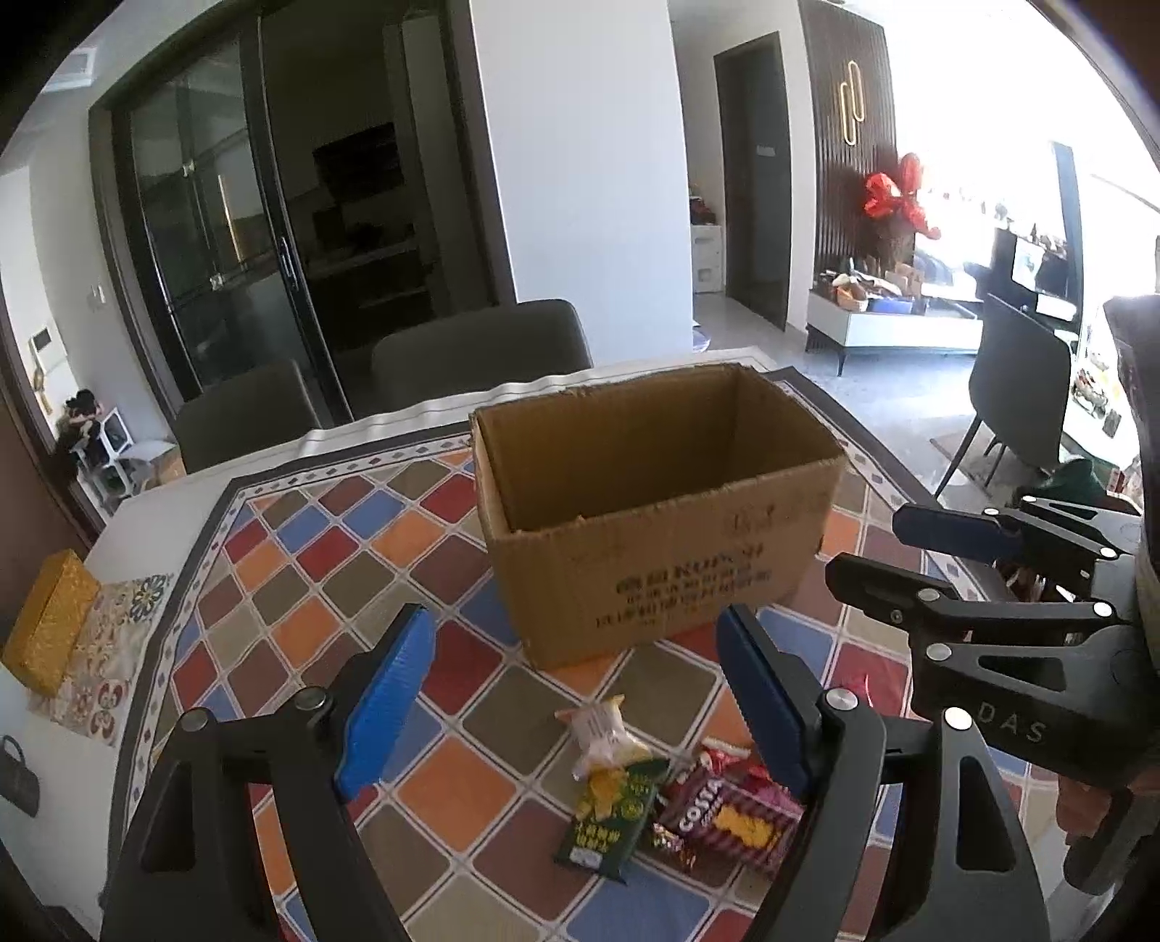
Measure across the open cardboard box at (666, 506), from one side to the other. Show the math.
Physical size ≈ 20.0 cm
Edges: (632, 376), (699, 626)
Apparent size = √((699 - 632)² + (626 - 376)²) = 259 px
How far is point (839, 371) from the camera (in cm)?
208.9
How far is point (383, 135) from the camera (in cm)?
219.5
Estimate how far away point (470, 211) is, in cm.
119.4
